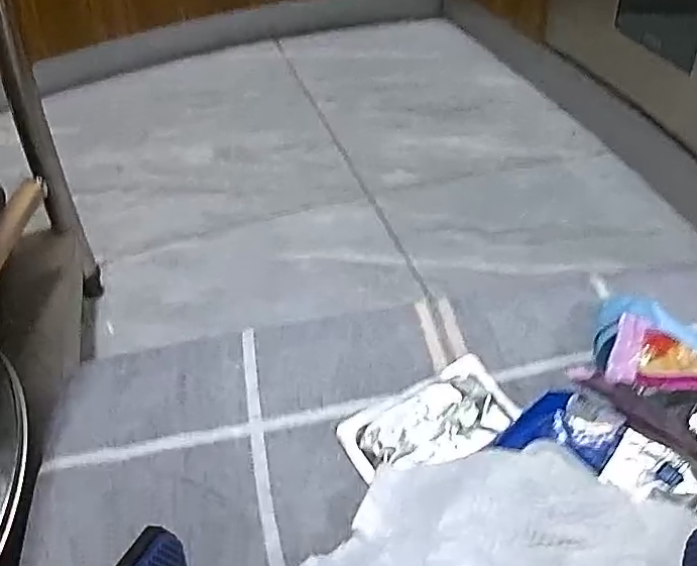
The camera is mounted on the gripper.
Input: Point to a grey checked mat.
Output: 155,429
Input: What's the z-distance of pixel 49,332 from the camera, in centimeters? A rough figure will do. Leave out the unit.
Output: 59
